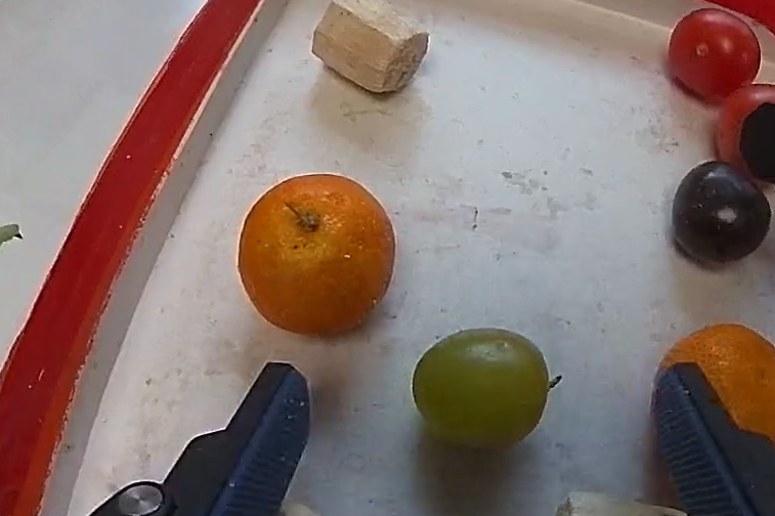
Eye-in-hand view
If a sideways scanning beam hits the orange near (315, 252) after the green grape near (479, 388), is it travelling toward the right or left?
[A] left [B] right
A
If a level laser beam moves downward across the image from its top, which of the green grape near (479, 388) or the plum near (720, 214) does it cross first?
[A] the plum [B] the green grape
A
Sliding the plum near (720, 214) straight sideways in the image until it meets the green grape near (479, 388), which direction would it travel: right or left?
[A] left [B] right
A
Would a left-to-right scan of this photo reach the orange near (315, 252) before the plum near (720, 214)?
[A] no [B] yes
B
